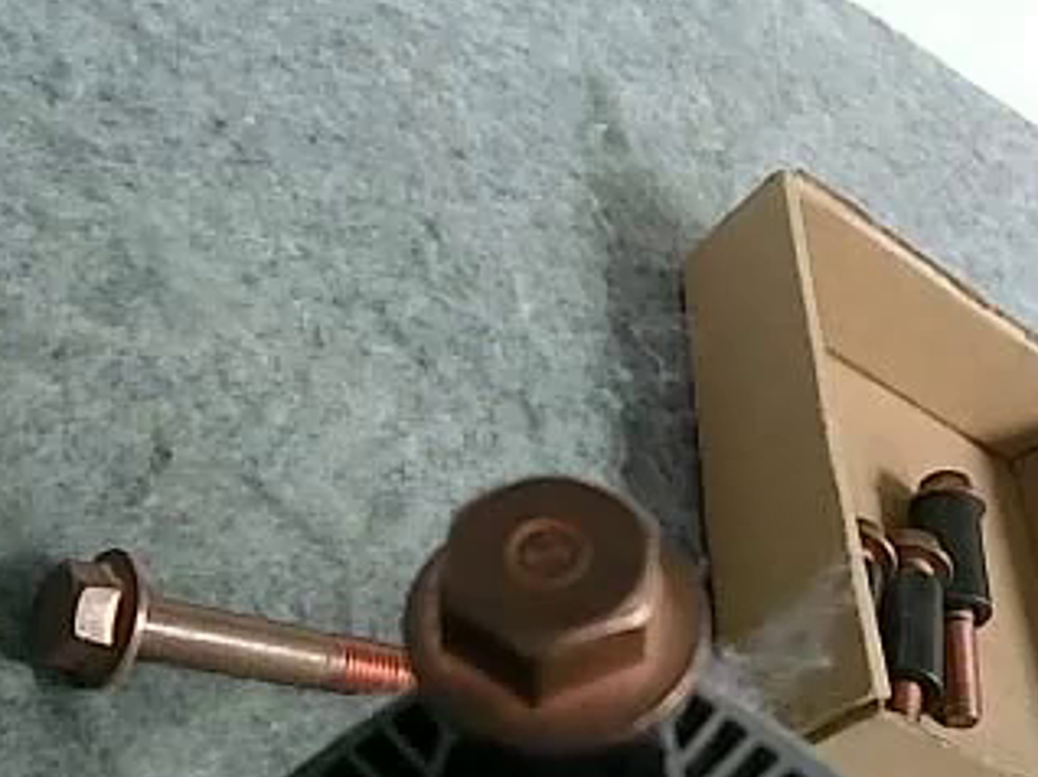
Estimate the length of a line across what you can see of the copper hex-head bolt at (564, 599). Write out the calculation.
Real size ~ 1.8 cm
Endpoints: (515, 747), (601, 490)
Size in pixels = sqrt((601 - 515)**2 + (747 - 490)**2) = 271 px
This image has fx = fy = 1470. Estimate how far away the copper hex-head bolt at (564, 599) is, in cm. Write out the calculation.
Distance from the camera = focal length * real size / size in pixels = 1470 * 1.8 / 271 = 9.8 cm
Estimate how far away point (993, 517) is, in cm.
43.4
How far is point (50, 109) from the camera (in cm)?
25.9
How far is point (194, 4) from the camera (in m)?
0.300
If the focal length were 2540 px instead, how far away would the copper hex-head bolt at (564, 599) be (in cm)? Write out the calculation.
Distance from the camera = focal length * real size / size in pixels = 2540 * 1.8 / 271 = 16.9 cm
